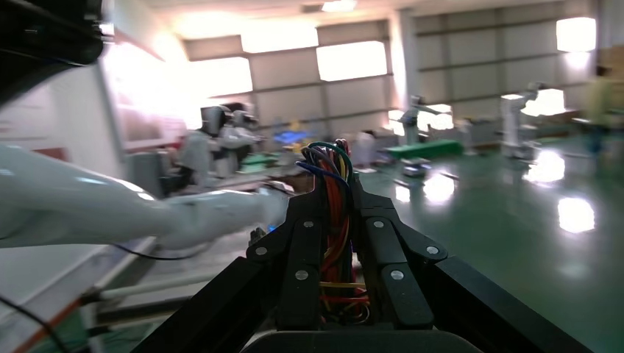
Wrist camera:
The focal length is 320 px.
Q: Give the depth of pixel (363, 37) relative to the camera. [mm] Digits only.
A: 7144
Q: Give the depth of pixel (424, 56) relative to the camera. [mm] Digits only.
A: 7185
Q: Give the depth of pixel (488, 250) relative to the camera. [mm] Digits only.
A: 3005
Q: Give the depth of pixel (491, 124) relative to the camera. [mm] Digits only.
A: 7282
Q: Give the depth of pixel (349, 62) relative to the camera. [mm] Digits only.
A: 7235
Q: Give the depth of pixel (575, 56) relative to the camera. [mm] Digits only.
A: 7210
